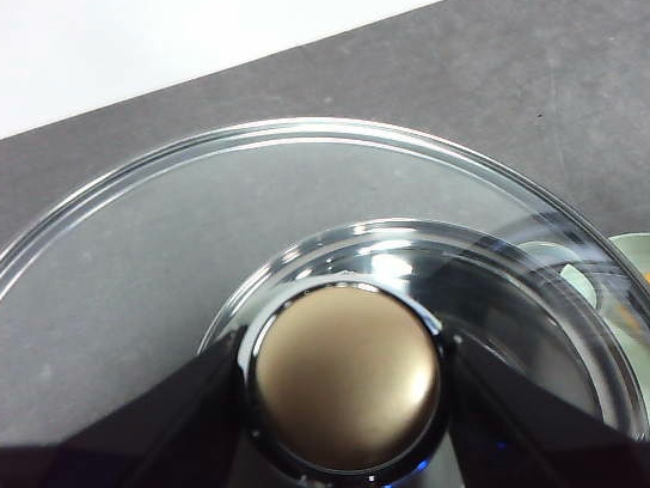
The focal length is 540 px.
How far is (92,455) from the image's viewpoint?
0.066 m

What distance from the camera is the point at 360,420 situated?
10.0 centimetres

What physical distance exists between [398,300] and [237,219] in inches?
14.43

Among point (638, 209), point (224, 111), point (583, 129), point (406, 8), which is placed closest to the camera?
point (638, 209)

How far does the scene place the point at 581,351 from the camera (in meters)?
0.169

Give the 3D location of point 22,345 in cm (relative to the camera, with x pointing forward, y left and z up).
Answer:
(48.6, 26.3, -8.8)

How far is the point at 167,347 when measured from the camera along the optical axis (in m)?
0.460

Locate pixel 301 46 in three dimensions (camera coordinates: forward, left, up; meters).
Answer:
(0.779, 0.033, 0.285)

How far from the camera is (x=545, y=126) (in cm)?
64.2

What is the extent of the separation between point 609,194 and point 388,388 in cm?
54.9

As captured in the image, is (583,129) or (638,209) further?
(583,129)

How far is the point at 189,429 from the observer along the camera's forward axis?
0.090 meters

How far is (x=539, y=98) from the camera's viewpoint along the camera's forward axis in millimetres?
678

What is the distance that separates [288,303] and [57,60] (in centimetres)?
62.9

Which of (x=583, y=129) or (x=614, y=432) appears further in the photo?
(x=583, y=129)

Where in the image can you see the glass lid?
(130, 255)

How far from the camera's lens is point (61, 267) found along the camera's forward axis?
486 millimetres

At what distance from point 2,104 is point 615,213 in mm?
680
